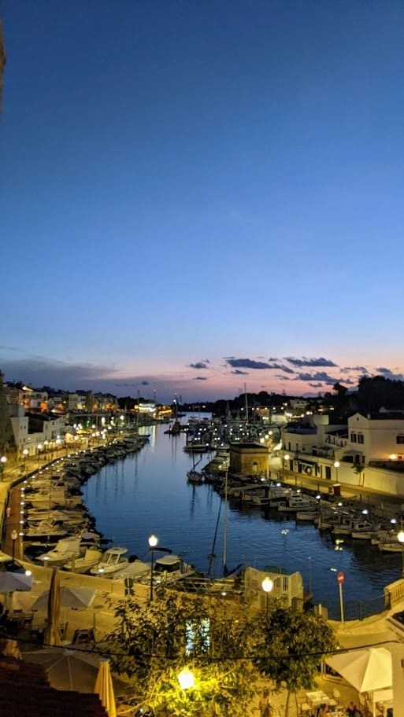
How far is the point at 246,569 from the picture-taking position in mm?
18375

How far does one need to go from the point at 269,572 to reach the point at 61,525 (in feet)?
80.1

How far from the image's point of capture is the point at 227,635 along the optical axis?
30.4 feet

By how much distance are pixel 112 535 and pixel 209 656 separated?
109 ft

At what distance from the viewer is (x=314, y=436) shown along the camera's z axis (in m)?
61.6

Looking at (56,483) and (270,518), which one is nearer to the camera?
(270,518)

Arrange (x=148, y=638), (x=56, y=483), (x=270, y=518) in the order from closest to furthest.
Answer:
1. (x=148, y=638)
2. (x=270, y=518)
3. (x=56, y=483)

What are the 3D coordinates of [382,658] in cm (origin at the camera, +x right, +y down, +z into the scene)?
(374, 623, 1106)

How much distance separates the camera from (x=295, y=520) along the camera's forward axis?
42594mm

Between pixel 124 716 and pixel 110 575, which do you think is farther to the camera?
pixel 110 575

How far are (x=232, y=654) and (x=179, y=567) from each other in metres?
20.2

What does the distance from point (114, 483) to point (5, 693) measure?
59.9 m

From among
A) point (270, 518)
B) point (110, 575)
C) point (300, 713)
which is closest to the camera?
point (300, 713)

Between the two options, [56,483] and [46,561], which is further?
[56,483]

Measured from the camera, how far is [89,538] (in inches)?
1373

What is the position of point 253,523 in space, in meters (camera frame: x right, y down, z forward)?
(4.18, 13.32, 42.91)

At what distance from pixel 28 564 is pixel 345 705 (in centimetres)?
1502

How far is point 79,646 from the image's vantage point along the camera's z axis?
14.1 meters

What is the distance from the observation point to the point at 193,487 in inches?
2469

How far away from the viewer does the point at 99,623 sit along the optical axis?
16875mm

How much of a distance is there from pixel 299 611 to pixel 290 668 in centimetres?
128

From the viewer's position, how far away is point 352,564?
31312mm

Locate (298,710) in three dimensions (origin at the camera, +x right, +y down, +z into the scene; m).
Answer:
(2.06, 7.48, 11.34)
